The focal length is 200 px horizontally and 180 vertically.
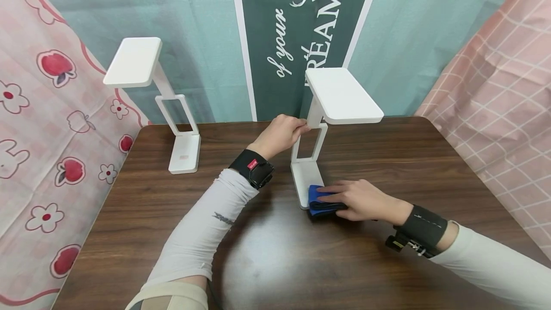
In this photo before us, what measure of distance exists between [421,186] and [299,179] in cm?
33.3

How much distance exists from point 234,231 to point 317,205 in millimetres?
204

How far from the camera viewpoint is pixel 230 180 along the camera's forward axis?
1.111 ft

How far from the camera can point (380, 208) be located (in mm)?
354

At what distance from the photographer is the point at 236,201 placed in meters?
0.34

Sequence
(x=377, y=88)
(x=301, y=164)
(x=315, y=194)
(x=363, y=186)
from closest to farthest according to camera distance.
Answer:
1. (x=363, y=186)
2. (x=315, y=194)
3. (x=301, y=164)
4. (x=377, y=88)

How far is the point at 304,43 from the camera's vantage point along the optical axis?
17.83 inches

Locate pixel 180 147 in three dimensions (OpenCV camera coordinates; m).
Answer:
(-0.263, -0.026, 0.578)

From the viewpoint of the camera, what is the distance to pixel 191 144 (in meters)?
0.59

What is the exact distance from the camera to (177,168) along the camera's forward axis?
1.758 feet

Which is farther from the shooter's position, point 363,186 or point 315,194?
point 315,194

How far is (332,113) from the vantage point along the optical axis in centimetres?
24.3

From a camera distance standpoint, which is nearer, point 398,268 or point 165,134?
point 398,268

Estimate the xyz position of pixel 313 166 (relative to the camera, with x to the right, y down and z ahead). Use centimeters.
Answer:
(11.6, 3.4, 54.4)

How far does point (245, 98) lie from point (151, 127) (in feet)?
1.11

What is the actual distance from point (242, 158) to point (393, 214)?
0.955ft

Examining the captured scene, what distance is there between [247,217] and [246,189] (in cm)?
16.7

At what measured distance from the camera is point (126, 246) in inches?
16.63

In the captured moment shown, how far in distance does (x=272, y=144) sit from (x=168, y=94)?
31.4 centimetres

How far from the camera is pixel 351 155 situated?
594mm

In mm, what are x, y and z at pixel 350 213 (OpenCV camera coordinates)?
(160, 131, 399)

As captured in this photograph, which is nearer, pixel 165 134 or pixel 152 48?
pixel 152 48

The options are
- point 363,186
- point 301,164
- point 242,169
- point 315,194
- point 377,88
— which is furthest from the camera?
point 377,88
